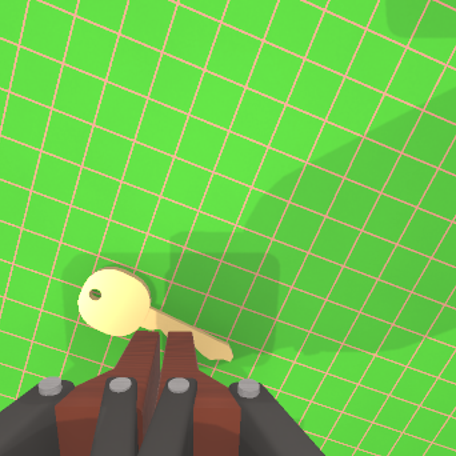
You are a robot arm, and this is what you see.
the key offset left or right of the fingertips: left 9 mm
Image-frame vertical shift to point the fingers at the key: up
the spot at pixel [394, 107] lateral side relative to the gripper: right
